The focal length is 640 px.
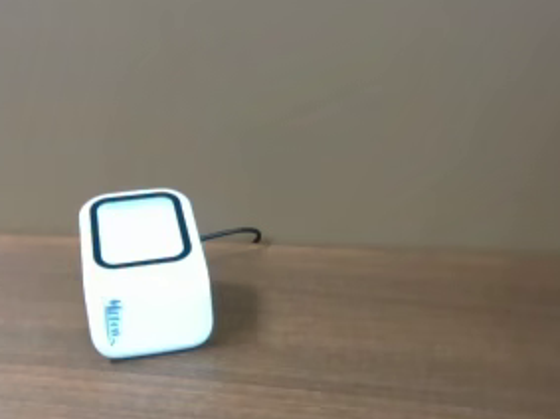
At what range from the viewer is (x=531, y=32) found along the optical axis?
21.84 inches

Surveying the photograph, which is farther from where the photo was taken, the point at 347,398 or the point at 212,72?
the point at 212,72

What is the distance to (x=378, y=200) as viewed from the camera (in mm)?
628

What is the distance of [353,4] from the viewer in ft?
1.848

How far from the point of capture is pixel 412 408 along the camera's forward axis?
0.413 metres

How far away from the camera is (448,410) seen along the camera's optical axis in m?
0.411

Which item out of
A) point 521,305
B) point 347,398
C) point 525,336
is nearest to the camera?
point 347,398

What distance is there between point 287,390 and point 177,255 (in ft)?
0.425

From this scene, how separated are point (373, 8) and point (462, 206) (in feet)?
0.657

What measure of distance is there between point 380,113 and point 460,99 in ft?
0.228

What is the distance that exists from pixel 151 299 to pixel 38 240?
0.910 feet

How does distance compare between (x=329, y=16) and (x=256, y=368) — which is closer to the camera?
(x=256, y=368)

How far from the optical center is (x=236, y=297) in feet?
1.816

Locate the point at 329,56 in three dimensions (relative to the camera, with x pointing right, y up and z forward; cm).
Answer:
(4.3, 13.5, 58.2)

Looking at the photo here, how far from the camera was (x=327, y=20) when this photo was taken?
0.571 metres

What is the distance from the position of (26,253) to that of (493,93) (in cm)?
47.3

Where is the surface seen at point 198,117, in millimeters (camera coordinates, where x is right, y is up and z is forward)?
(-78, 87, 619)

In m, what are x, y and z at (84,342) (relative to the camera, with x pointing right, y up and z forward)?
(-0.153, -0.104, 0.487)

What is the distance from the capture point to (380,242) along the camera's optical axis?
64.4cm

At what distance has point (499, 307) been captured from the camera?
53.4 cm

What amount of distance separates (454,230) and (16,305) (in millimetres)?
412

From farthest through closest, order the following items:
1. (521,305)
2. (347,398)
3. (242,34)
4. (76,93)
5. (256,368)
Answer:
1. (76,93)
2. (242,34)
3. (521,305)
4. (256,368)
5. (347,398)

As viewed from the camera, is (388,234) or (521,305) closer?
(521,305)
